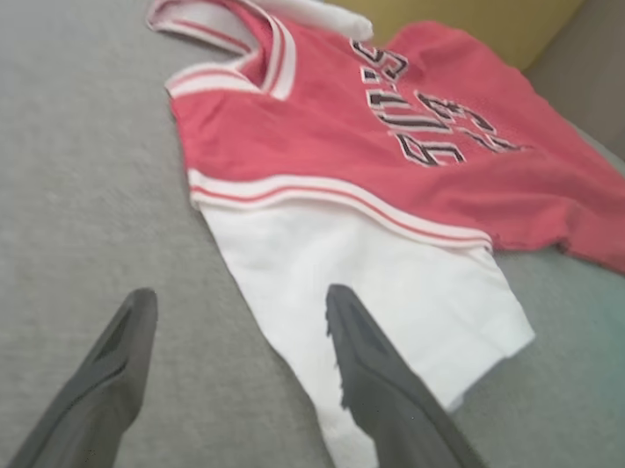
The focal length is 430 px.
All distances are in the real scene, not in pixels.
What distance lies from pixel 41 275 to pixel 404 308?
138mm

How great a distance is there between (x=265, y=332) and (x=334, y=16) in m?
0.260

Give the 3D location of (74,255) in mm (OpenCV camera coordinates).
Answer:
(-81, 7, 135)

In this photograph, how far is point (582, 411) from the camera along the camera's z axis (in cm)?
21.6

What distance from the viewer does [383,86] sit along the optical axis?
0.988ft

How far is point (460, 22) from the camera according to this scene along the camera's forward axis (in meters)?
0.657

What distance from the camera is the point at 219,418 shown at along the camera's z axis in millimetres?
127

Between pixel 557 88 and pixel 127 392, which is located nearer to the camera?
pixel 127 392

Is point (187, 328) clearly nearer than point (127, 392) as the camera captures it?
No

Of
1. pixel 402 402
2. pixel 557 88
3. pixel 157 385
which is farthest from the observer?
pixel 557 88

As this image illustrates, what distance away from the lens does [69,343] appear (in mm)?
117

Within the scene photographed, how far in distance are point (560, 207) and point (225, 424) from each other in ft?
0.819

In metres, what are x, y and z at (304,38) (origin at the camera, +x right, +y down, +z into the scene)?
(-0.006, -0.122, 0.278)

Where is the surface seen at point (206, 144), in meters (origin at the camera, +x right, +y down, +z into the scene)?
(-0.047, -0.040, 0.189)

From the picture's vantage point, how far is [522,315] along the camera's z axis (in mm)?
200

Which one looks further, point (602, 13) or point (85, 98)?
point (602, 13)

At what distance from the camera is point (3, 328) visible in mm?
111

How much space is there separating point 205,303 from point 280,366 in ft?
0.114

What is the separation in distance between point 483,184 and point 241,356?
0.628 ft

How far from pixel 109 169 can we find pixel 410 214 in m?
0.146

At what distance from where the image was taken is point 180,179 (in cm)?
18.2

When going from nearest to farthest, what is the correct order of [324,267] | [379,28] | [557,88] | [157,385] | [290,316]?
[157,385] < [290,316] < [324,267] < [379,28] < [557,88]

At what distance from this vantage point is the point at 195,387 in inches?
5.07
